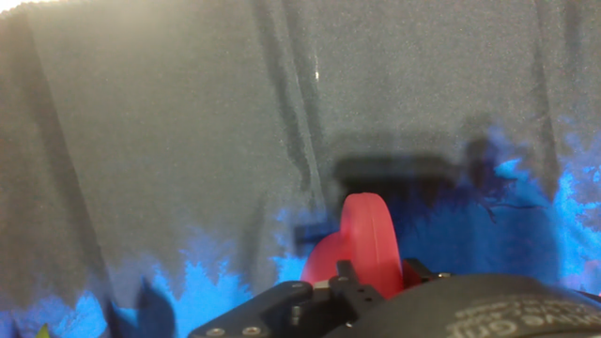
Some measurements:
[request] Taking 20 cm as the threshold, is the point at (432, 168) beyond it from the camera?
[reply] yes
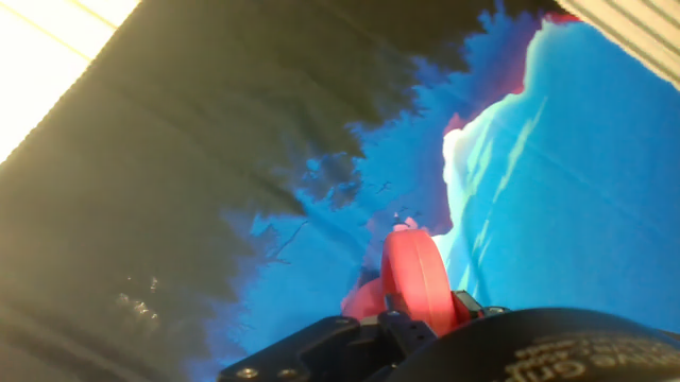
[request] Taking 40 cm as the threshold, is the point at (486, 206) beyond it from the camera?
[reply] yes
